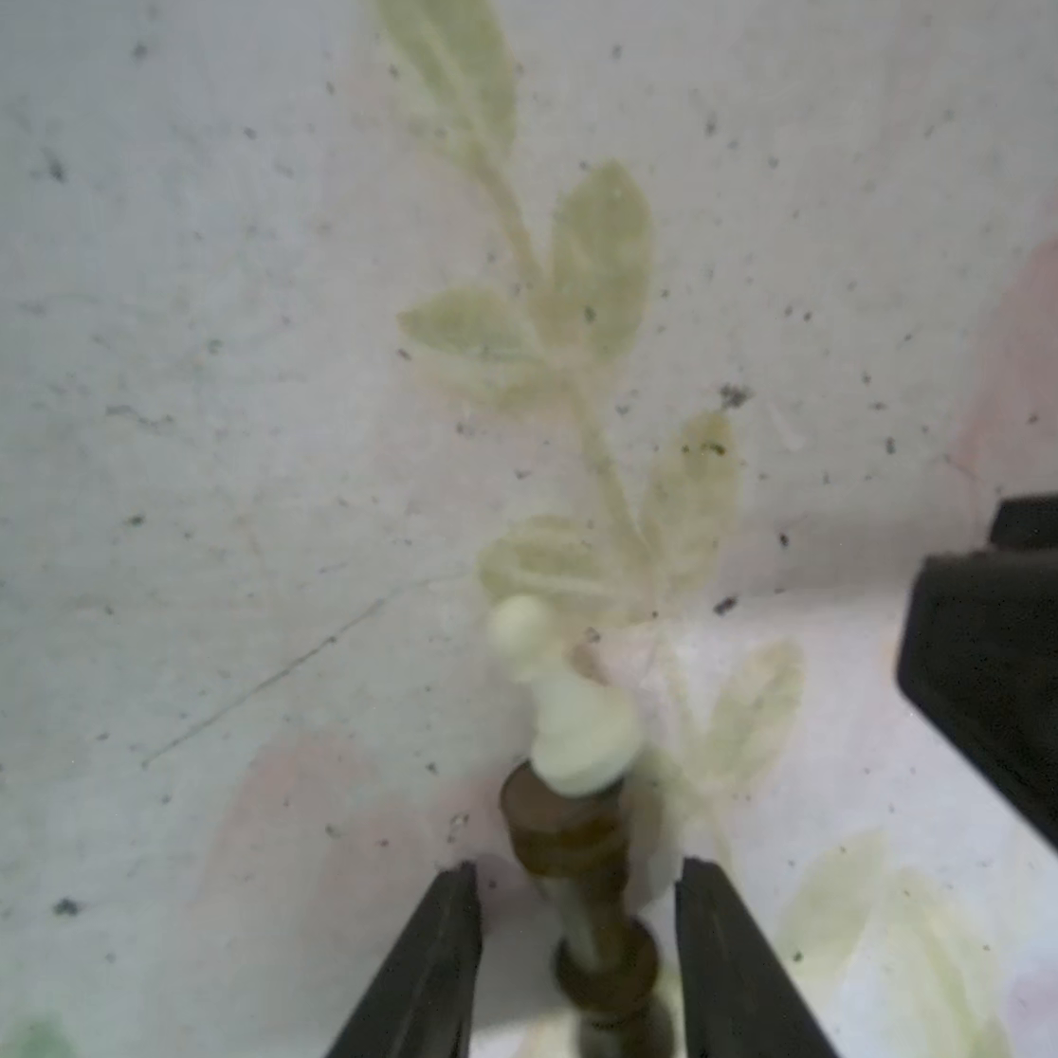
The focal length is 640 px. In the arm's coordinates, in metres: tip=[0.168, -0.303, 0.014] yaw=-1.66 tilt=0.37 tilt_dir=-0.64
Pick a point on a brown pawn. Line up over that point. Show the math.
Brown pawn: pixel (569, 836)
Going straight down, the gripper lands at: (580, 905)
Gap right in the image ≈ -0.003 m
Gap up in the image ≈ 0.015 m
Image right, in the arm's axes = (cos(yaw), sin(yaw)) = (cos(-1.66), sin(-1.66)) = (-0.089, -0.996)
Image up, in the arm's axes = (-sin(yaw), cos(yaw)) = (0.996, -0.089)
Move = gap right · image right + gap up · image up = -0.003 · (-0.089, -0.996) + 0.015 · (0.996, -0.089) = (0.015, 0.002) m
Goal = tip + move = (0.168, -0.303) + (0.015, 0.002) = (0.183, -0.301) m
Distance to move = √(0.015² + 0.002²) = 0.015 m
Lined up to begin with (within 0.02 m)? 0.015 < 0.02, so yes
